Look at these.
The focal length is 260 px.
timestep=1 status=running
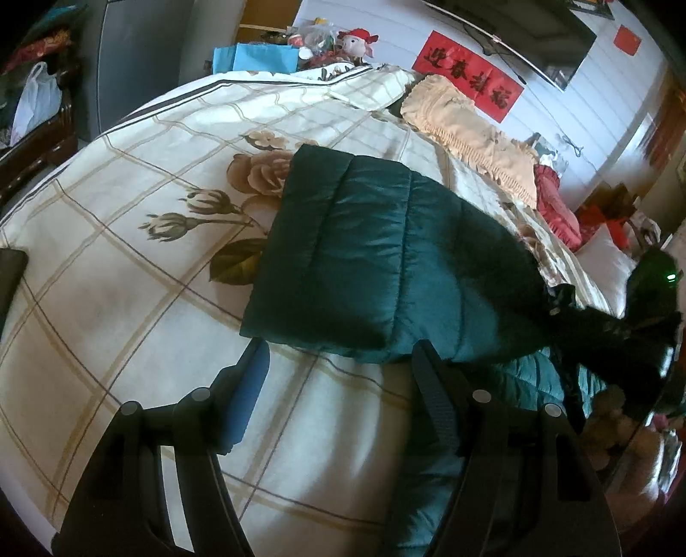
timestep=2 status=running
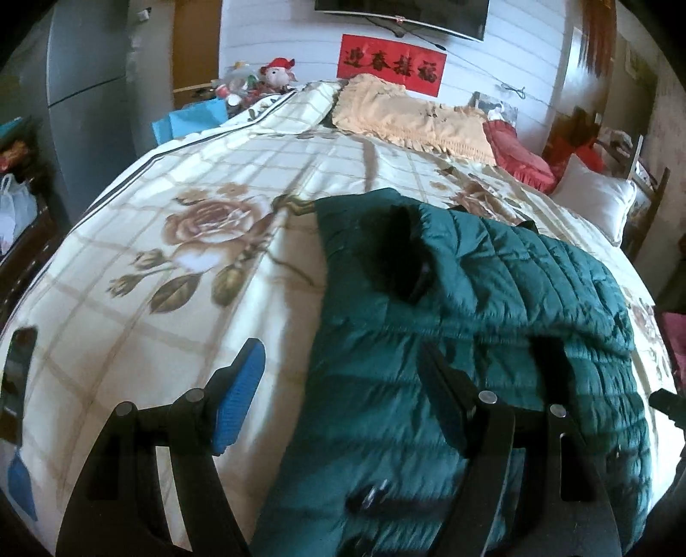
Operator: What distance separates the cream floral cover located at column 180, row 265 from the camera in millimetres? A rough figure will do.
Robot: 271 millimetres.
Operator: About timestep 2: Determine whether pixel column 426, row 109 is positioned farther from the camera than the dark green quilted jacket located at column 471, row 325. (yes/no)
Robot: Yes.
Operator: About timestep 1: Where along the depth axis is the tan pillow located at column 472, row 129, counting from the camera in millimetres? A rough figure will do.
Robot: 790 millimetres.
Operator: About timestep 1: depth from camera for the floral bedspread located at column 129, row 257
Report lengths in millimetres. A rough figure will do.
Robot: 163 millimetres.
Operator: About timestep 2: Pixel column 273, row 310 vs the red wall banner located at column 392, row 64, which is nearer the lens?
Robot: Pixel column 273, row 310.
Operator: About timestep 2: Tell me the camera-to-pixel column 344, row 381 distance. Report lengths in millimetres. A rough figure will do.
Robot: 174 millimetres.
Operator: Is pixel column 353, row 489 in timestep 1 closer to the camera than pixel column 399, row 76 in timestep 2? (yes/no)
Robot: Yes.
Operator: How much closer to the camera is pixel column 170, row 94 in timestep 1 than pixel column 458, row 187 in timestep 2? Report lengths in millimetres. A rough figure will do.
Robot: 221 millimetres.
